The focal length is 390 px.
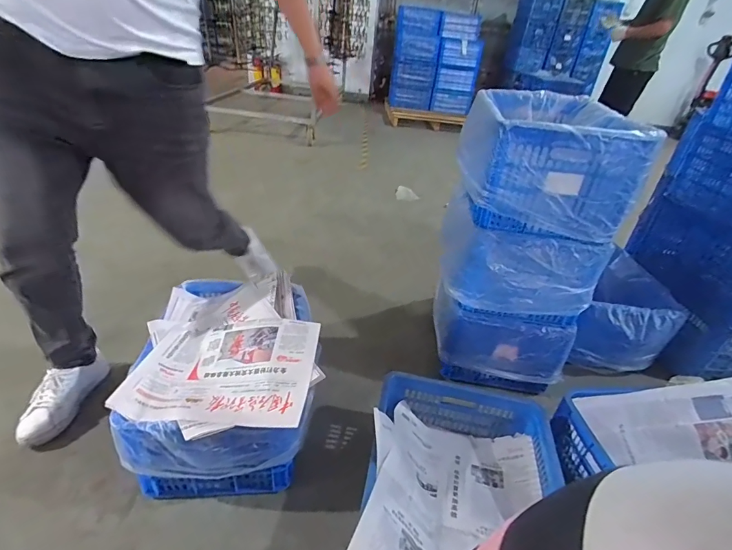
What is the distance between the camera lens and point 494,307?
1.058 metres

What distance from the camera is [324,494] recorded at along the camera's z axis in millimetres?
963

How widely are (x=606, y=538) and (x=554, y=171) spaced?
0.873 metres

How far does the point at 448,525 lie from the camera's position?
81.1 cm

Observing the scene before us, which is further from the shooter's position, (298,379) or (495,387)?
(495,387)

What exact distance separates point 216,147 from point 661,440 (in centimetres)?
190.4

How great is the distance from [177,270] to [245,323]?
2.796ft

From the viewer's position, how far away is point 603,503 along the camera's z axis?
18.6 cm

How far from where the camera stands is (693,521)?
0.519ft

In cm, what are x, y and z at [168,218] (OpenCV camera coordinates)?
(-49.9, -14.3, 100.3)

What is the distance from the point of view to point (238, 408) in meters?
0.790

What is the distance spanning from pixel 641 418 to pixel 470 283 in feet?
1.883

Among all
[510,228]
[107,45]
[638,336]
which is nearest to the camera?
[107,45]

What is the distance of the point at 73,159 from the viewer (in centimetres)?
80.4

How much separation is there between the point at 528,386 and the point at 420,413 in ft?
1.233

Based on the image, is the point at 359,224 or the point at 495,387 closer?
the point at 495,387

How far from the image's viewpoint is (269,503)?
0.914 meters

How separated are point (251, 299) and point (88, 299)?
86.9 cm

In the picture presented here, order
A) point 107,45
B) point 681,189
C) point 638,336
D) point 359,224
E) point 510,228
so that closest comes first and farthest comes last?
point 107,45 < point 510,228 < point 638,336 < point 681,189 < point 359,224

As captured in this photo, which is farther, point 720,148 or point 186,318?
point 720,148

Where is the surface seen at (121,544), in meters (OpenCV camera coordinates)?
(-0.492, 0.542, 0.798)

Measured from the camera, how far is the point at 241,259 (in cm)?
149.4

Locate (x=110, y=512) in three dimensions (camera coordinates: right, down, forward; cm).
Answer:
(-54.8, 50.8, 84.9)
